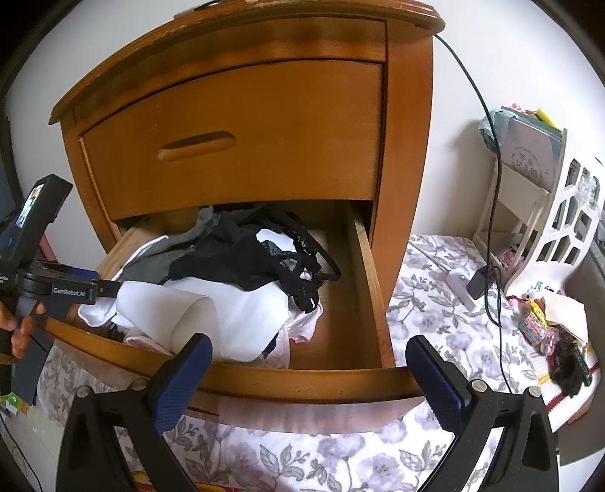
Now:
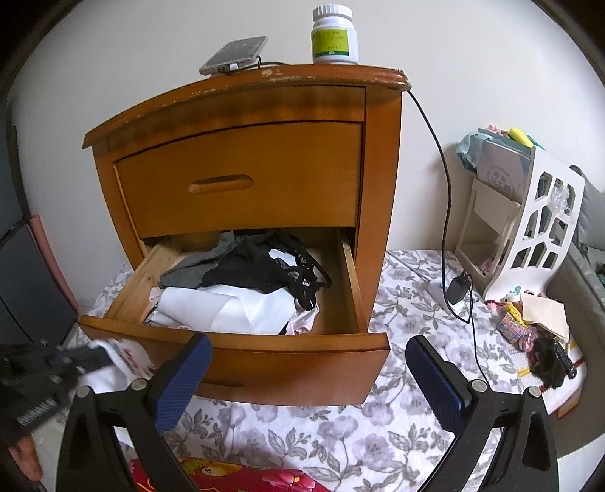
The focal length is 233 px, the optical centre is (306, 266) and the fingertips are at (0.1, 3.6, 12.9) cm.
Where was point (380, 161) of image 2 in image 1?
[407, 112]
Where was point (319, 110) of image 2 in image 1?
[324, 44]
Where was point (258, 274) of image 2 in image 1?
[238, 264]
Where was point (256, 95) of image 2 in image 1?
[239, 32]
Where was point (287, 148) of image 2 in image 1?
[280, 94]
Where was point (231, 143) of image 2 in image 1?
[207, 93]
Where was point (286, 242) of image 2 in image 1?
[282, 220]
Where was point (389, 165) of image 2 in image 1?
[419, 118]
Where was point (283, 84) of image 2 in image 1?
[275, 13]
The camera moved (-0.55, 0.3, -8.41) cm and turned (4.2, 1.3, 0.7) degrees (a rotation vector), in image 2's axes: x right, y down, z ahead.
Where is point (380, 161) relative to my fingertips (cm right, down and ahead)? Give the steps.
Match in image 1: (407, 112)
Lens distortion: too large to triangulate
Depth by eye ≈ 26.0 cm
Right of the camera ≈ 9.4 cm
Down from the camera ≈ -13.2 cm
From the fingertips = (right, down, depth) - fingertips = (9.4, -13.2, 26.0) - (0.1, 3.6, 12.9) = (9.3, -16.8, 13.1) cm
Is that point where the fingertips would close? no
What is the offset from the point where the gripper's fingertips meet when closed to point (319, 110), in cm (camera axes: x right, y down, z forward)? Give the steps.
Match in image 1: (324, 44)
Lens distortion: too large to triangulate
Depth by eye ≈ 22.9 cm
Right of the camera ≈ 1.6 cm
Down from the camera ≈ -18.4 cm
From the fingertips = (right, down, depth) - fingertips = (1.6, -18.4, 22.9) - (0.1, 3.6, 12.9) = (1.5, -22.0, 10.0) cm
Is that point where the fingertips would close? no
